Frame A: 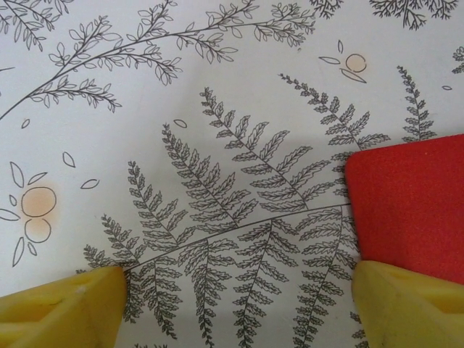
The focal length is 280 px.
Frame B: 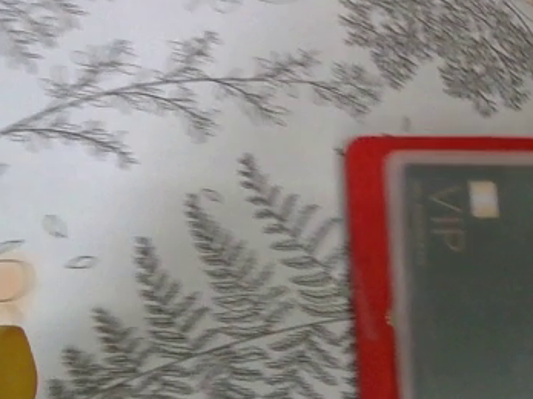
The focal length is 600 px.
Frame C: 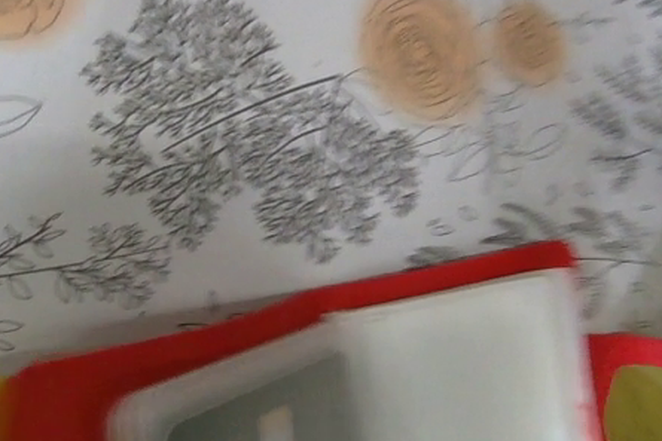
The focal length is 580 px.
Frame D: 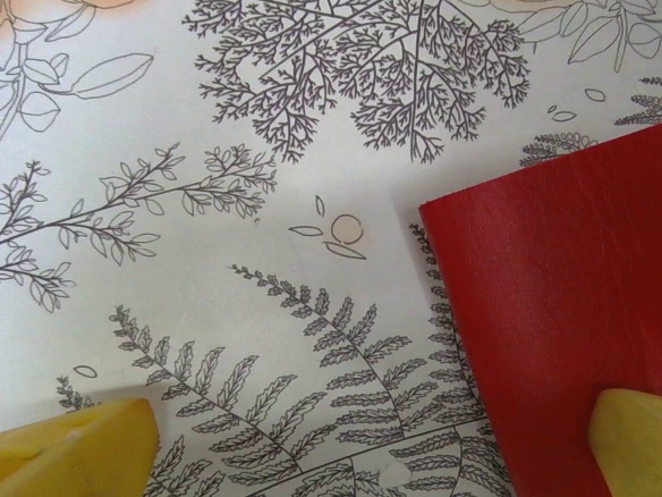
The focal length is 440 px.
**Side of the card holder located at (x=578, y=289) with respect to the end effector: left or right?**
right

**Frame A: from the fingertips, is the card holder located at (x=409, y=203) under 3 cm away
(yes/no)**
No

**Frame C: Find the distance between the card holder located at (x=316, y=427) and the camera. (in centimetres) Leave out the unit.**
12.3

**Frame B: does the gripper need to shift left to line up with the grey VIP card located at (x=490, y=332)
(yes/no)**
No

